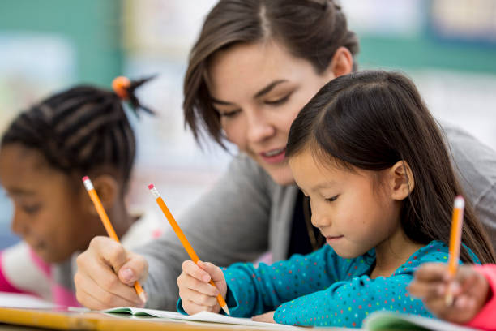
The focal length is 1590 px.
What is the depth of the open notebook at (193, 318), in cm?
172.2
